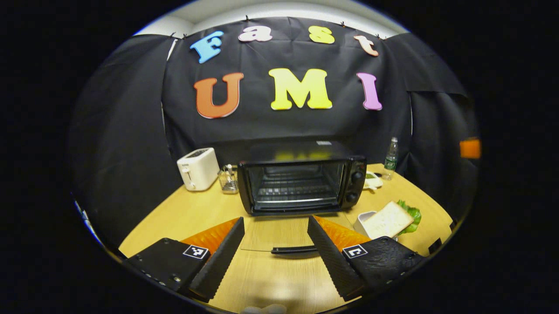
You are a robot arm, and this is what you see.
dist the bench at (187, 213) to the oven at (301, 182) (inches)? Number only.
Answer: 17
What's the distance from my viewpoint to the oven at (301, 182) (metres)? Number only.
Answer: 0.49
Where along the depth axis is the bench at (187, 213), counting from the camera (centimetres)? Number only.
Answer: 36
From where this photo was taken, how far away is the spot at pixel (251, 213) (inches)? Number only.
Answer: 14
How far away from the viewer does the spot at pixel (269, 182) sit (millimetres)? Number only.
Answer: 486
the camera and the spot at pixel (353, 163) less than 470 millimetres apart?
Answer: yes
